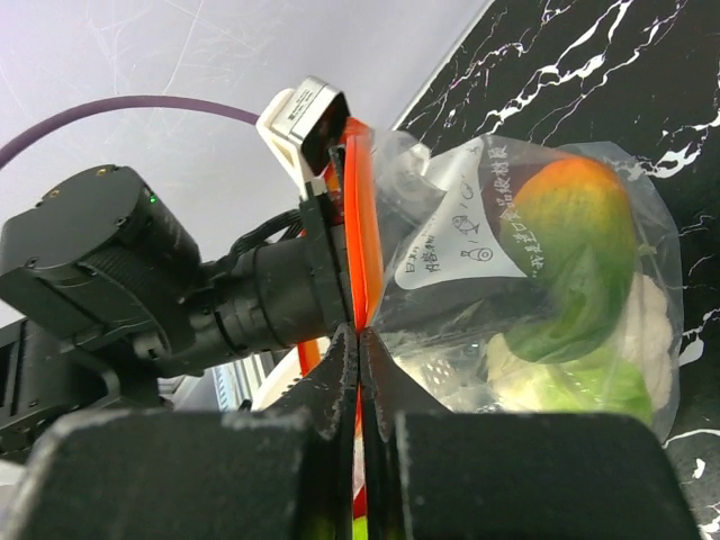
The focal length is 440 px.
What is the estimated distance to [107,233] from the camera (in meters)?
0.171

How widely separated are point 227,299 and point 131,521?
195mm

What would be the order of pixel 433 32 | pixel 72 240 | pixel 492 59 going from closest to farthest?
pixel 72 240 → pixel 492 59 → pixel 433 32

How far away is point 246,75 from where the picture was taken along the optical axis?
17.89 inches

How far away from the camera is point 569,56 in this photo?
0.356 metres

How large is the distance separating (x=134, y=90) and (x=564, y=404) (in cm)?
45.8

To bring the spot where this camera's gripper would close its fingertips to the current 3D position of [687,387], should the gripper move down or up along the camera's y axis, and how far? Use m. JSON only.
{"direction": "down", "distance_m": 0.049}

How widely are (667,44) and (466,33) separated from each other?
19.5 centimetres

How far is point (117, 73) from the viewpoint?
16.23 inches

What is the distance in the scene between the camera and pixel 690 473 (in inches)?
10.01

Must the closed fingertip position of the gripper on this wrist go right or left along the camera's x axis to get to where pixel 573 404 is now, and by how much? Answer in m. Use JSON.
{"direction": "right", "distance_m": 0.103}

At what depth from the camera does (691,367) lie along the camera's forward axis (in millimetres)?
262

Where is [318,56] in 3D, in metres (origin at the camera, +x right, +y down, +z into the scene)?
(-0.048, -0.231, 0.465)

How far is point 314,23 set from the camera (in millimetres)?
438

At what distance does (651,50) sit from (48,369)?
427 mm

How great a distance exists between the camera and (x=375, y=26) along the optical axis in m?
0.460

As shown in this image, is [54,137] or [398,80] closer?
[54,137]

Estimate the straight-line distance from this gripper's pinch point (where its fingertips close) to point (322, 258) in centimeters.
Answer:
6.0

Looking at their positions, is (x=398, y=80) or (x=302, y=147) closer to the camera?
(x=302, y=147)

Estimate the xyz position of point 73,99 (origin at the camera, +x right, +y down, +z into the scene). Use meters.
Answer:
(-0.278, -0.167, 0.416)

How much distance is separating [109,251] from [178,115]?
0.342 metres

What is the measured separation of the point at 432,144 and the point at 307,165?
0.254m

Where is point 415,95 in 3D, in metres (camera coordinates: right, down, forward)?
(0.056, -0.198, 0.483)

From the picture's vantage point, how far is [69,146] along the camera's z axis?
0.445 m

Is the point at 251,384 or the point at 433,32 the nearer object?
the point at 433,32

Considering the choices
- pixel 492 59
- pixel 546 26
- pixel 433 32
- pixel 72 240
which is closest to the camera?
pixel 72 240

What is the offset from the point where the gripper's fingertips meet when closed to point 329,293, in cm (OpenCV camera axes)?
(-1.4, -1.1, 4.7)
